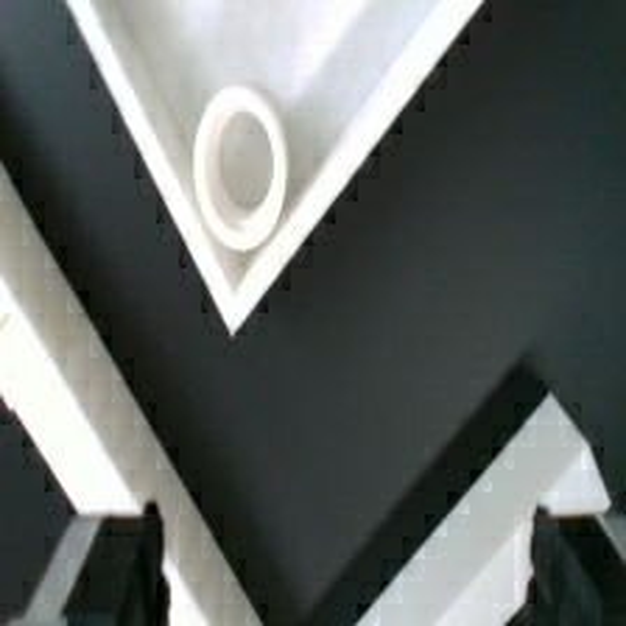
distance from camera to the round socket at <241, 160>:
6.9 inches.
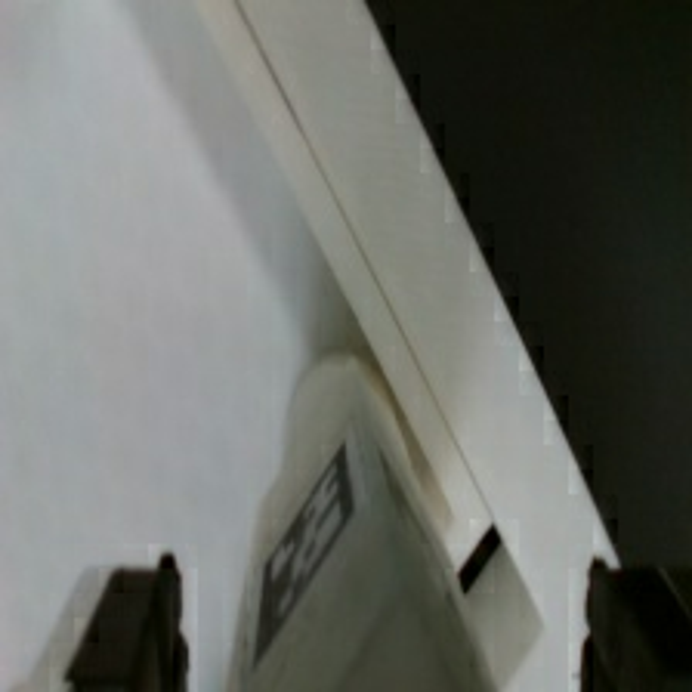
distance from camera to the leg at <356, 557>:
2.5 inches.
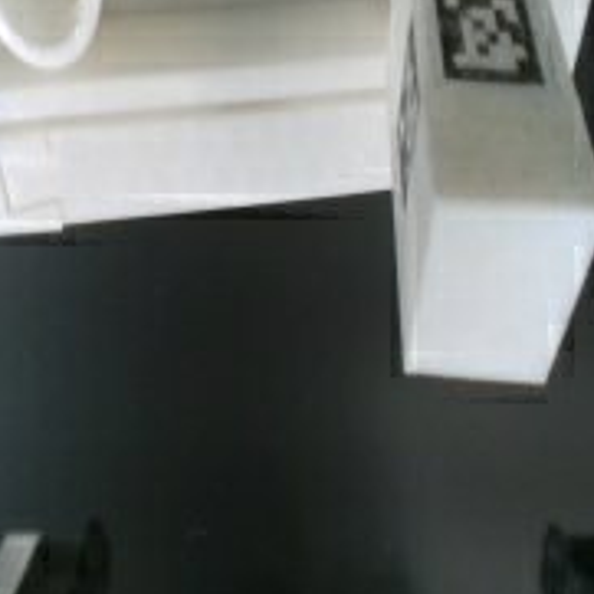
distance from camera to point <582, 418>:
11.6 inches.
